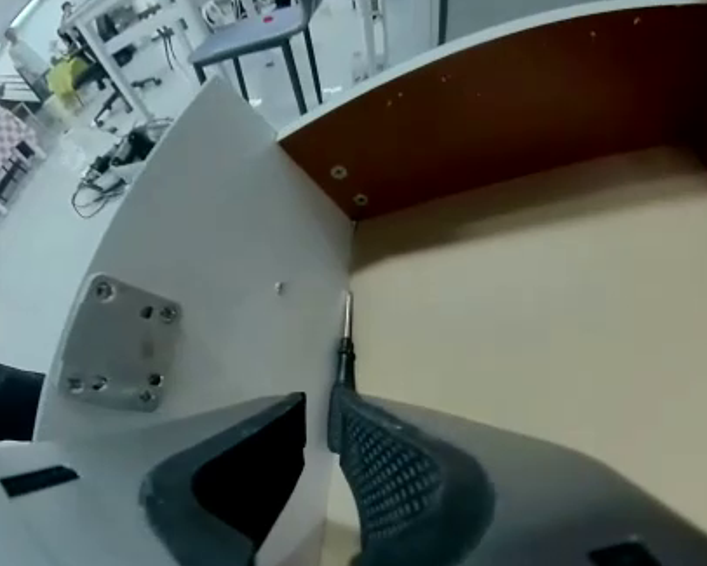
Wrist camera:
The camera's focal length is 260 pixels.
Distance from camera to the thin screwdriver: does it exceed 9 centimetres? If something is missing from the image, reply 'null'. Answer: yes
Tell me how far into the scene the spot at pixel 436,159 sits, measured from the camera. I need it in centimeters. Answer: about 15.4 centimetres
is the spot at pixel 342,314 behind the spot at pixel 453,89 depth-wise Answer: yes
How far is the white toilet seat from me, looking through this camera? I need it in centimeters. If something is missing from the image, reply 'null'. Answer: null
